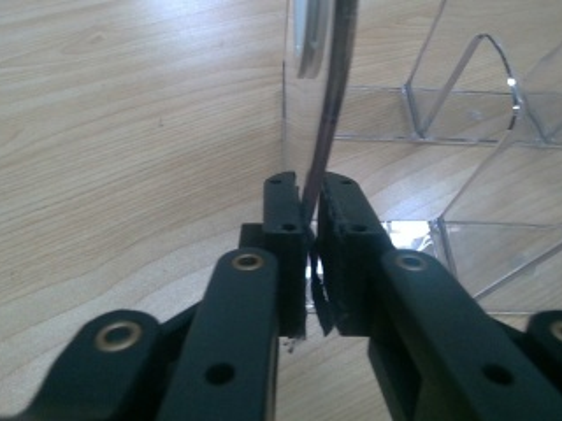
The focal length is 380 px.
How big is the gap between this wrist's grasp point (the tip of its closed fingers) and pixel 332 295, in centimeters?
3.1

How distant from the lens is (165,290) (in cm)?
17.1

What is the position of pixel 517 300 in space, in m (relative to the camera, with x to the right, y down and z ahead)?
(0.111, 0.042, 0.177)

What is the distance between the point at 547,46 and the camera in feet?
0.90

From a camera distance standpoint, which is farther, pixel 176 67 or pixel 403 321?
pixel 176 67

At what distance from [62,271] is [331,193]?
0.14m

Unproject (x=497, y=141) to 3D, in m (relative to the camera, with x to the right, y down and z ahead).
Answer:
(0.129, -0.041, 0.225)

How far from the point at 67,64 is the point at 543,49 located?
1.067 ft

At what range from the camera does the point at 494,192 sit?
207mm

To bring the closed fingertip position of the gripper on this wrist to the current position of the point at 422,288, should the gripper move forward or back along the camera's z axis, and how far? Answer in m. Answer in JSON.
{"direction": "back", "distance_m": 0.039}

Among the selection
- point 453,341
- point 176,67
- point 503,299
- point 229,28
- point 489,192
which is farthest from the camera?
point 229,28

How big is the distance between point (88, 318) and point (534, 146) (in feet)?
0.84

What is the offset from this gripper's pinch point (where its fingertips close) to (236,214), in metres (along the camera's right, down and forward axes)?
(-0.028, 0.007, 0.084)

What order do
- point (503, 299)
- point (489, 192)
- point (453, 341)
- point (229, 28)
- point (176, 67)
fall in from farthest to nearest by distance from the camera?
point (229, 28) → point (176, 67) → point (489, 192) → point (503, 299) → point (453, 341)

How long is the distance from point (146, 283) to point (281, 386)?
2.93 inches

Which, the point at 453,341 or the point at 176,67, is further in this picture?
the point at 176,67

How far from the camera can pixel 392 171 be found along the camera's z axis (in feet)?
0.69

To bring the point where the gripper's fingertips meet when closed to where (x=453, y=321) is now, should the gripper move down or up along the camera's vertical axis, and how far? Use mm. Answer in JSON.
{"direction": "down", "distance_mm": 22}

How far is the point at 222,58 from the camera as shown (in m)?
0.25

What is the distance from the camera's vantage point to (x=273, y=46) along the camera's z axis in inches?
10.08

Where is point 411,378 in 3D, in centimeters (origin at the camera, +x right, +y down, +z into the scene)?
(2.4, 3.1, 6.9)

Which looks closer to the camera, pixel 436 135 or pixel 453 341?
pixel 453 341

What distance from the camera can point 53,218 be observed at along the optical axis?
18.6 cm

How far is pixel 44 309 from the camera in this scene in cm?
16.4

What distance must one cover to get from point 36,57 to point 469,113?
0.28 m

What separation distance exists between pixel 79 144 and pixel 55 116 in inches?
1.07

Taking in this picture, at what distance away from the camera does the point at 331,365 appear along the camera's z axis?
15.9 cm
